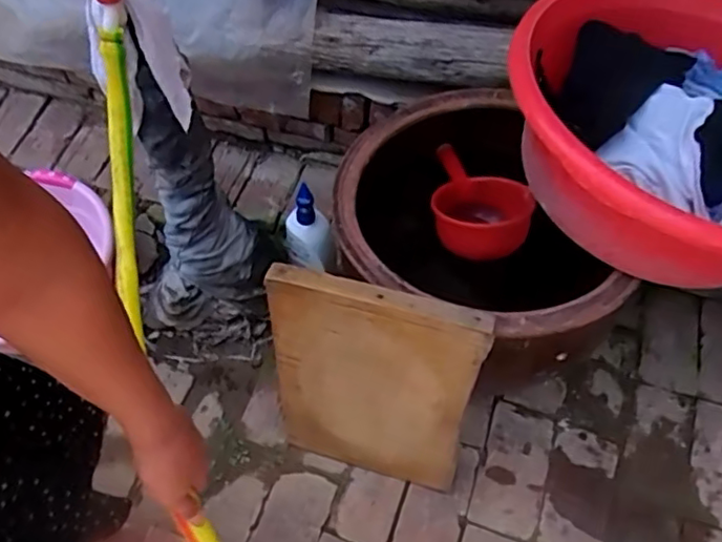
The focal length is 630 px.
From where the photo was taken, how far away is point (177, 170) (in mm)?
1002

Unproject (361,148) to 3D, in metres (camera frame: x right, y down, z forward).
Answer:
(0.001, -0.203, 1.049)

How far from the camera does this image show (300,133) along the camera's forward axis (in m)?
1.602

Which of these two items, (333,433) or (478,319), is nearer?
(478,319)

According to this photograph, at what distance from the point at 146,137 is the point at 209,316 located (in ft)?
1.577

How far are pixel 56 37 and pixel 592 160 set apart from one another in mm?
1312

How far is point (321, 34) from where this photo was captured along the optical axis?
4.249ft

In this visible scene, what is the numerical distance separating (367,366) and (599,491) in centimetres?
56.5

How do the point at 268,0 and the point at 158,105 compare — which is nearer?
the point at 158,105

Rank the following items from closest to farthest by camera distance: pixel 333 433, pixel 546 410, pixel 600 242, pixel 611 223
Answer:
pixel 611 223
pixel 600 242
pixel 333 433
pixel 546 410

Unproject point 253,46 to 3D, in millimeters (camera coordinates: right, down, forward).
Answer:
(-227, -473, 1331)

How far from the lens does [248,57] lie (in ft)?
4.421

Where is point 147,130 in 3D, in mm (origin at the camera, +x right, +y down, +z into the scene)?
(-304, -200, 898)

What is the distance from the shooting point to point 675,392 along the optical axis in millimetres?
1290

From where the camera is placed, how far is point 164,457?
571 mm

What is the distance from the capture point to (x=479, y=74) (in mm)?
1225

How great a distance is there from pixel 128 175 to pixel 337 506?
0.729 meters

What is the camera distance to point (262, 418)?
1259mm

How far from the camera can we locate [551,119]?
0.776m

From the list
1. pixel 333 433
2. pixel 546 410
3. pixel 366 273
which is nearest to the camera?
pixel 366 273

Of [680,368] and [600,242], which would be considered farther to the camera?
[680,368]

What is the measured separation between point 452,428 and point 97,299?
712mm

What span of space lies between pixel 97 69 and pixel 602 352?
1.088m
